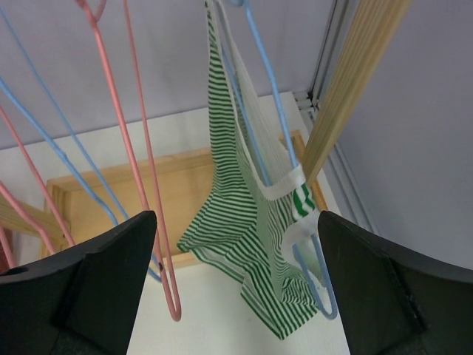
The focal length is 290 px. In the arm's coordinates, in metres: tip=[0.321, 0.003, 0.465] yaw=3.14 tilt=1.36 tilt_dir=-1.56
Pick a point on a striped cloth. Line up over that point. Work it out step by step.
Striped cloth: at (235, 234)
Going straight down, the gripper lands at: (249, 303)
Gap right in the picture ≈ -0.026 m
Gap up in the picture ≈ 0.123 m
Picture right, in the arm's axes = (cos(yaw), sin(yaw)) = (cos(3.14), sin(3.14)) = (-1.000, 0.002)
Picture up, in the arm's axes = (-sin(yaw), cos(yaw)) = (-0.002, -1.000)
Move = gap right × picture right + gap up × picture up = -0.026 × (-1.000, 0.002) + 0.123 × (-0.002, -1.000) = (0.026, -0.123) m
Target = tip + move = (0.321, 0.003) + (0.026, -0.123) = (0.347, -0.120) m
Distance to move = √(0.026² + (-0.123)²) = 0.126 m
Lined up already (within 0.02 m)? 0.126 ≥ 0.02, so no
